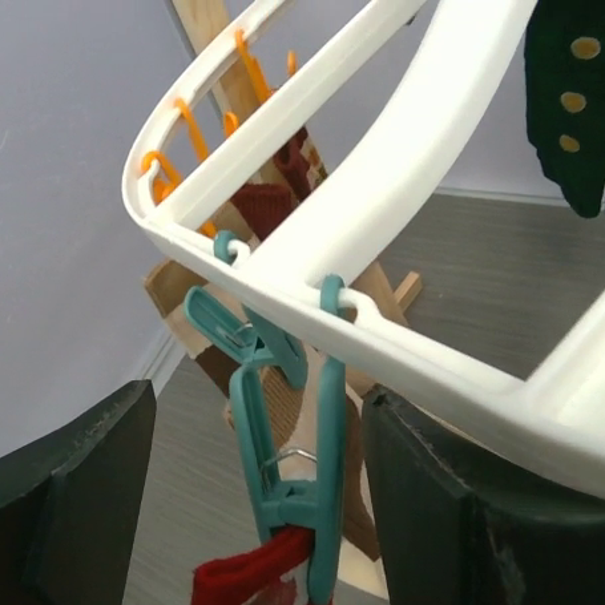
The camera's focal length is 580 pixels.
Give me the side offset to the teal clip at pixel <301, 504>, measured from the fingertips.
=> 0.4 inches to the right
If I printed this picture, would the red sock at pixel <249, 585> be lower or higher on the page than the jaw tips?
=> lower
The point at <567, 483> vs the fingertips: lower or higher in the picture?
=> lower
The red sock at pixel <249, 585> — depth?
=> 4.4 inches
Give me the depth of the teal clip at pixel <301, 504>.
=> 5.0 inches
